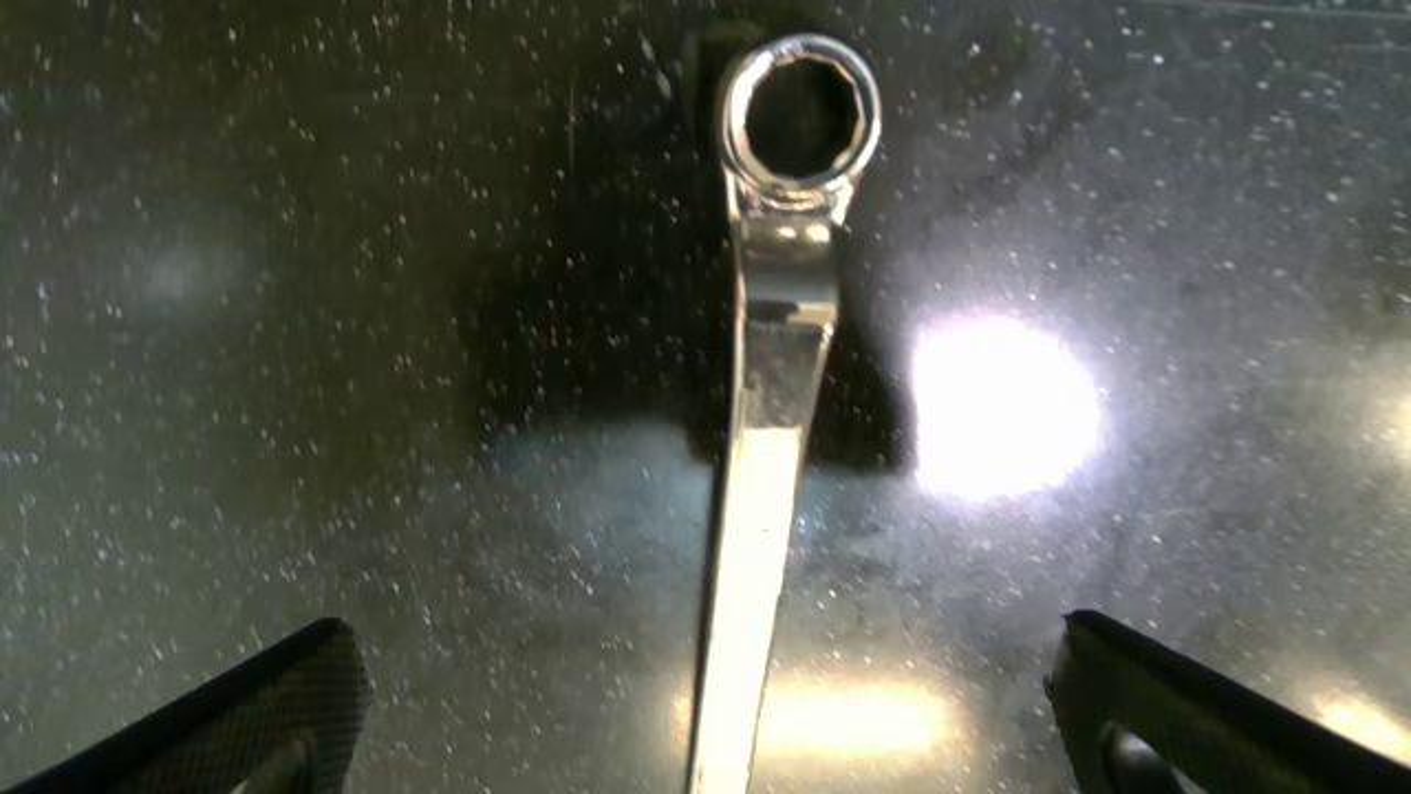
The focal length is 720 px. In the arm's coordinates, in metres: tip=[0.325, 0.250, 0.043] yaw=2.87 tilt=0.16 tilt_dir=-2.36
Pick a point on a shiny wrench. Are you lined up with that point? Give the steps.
Shiny wrench: pixel (785, 210)
Spot straight below the gripper: (689, 542)
Error right in the picture ≈ 0.014 m
Error up in the picture ≈ 0.057 m
Picture right, in the arm's axes = (cos(yaw), sin(yaw)) = (cos(2.87), sin(2.87)) = (-0.963, 0.268)
Picture up, in the arm's axes = (-sin(yaw), cos(yaw)) = (-0.268, -0.963)
Move = error right × picture right + error up × picture up = 0.014 × (-0.963, 0.268) + 0.057 × (-0.268, -0.963) = (-0.029, -0.051) m
Target = tip + move = (0.325, 0.250) + (-0.029, -0.051) = (0.296, 0.199) m
Length of the move = √((-0.029)² + (-0.051)²) = 0.059 m
Lined up (within 0.02 m)? 0.059 ≥ 0.02, so no
